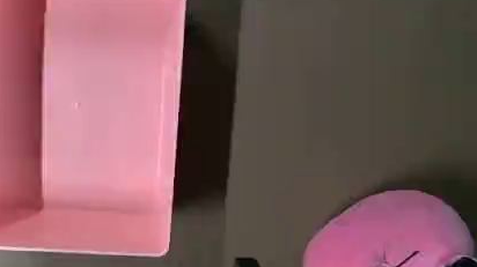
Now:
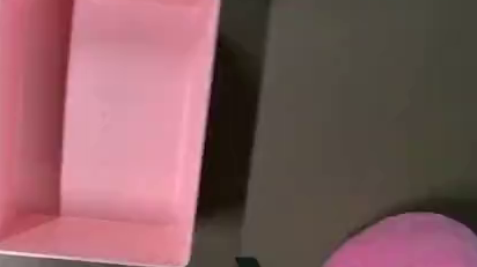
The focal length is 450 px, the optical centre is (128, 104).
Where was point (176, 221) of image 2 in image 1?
[157, 209]
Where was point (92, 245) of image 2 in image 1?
[73, 237]
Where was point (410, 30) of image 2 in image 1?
[384, 8]
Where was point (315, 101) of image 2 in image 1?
[292, 83]
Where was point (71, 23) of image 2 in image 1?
[43, 16]
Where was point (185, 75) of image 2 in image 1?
[161, 63]
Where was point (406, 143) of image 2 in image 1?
[385, 122]
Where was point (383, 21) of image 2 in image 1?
[357, 0]
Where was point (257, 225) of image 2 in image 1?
[239, 210]
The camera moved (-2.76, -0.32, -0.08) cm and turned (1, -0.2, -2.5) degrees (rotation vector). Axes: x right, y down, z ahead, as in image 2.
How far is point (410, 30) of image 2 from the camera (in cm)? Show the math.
Match in image 1: (384, 8)
Lens distortion: small
Without the rotation = (384, 8) rotated by (-1, 0.2, 2.5) degrees = (389, 27)
Shift in x = 389 - 410 = -21 px
Pixels from centre = 389 - 128 = 261 px
Depth = (focal length * move right - pixels from centre * move ahead) / shift = (450 * (-2.76) - 261 * (-0.08)) / (-21) = (-1242 - (-20.88)) / (-21) = -1221.12 / (-21) = 58.1 cm
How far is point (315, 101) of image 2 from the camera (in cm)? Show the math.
Match in image 1: (292, 83)
Lens distortion: small
Without the rotation = (292, 83) rotated by (-1, 0.2, 2.5) degrees = (294, 98)
Shift in x = 294 - 315 = -21 px
Pixels from centre = 294 - 128 = 166 px
Depth = (focal length * move right - pixels from centre * move ahead) / shift = (450 * (-2.76) - 166 * (-0.08)) / (-21) = (-1242 - (-13.28)) / (-21) = -1228.72 / (-21) = 58.5 cm
